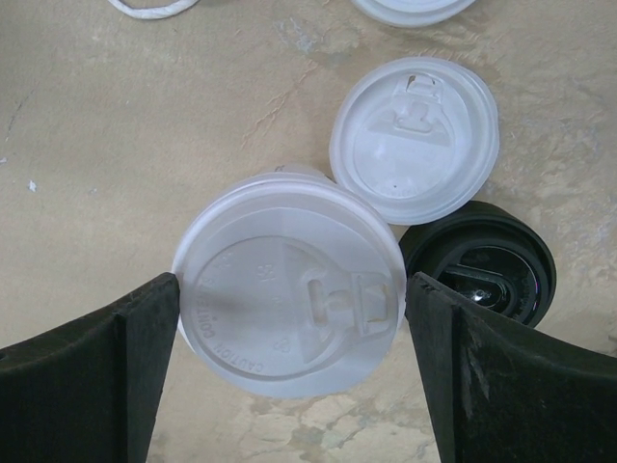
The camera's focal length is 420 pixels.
Input: Depth estimate for the surface at (55,53), please.
Output: 8.9 in.
Input: Are the camera and the surface at (568,127) separated by more than 19 in? (Y/N)
Output: N.
Input: Report the depth value at the surface at (66,109).
Output: 9.3 in.
Input: is the camera less than 6 in away from the surface at (555,32)
(Y/N)
Output: N.
Input: What's the z-distance of the surface at (516,330) from the camera?
Output: 3.7 in.
